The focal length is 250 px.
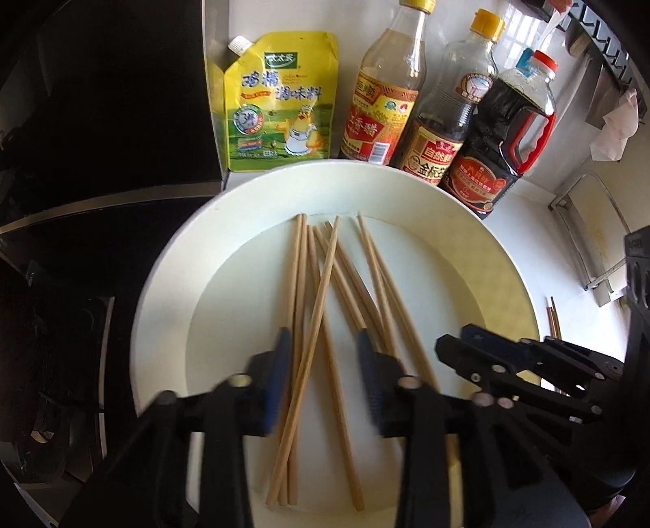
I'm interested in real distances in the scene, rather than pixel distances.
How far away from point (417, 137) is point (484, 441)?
27.3 cm

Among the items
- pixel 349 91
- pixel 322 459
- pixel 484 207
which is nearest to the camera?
pixel 322 459

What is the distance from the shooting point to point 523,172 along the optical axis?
209 millimetres

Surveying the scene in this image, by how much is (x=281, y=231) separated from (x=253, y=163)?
0.12 m

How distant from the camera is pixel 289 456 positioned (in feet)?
0.43

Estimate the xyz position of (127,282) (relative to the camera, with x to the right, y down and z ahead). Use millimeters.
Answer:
(-198, 10, 193)

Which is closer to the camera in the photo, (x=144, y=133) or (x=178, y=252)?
(x=178, y=252)

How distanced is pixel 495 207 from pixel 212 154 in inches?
16.18

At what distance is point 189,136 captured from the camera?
0.19m

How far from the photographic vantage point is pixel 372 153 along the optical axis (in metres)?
0.24

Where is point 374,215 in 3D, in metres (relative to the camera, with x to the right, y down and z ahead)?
(0.048, -0.054, 0.230)

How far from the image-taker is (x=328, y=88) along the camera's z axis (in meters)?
0.22

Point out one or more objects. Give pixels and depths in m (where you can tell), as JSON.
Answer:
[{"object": "red handle", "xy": [543, 143]}, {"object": "wide cream bowl", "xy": [162, 308], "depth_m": 0.129}, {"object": "black stove", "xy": [61, 325]}, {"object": "wire rack", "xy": [588, 227]}, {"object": "yellow seasoning pouch", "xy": [280, 101], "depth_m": 0.223}]

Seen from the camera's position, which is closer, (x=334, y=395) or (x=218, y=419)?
(x=218, y=419)

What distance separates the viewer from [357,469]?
0.13 meters

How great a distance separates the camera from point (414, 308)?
19.8 cm

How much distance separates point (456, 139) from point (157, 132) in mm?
309

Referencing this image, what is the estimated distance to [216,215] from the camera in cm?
15.7
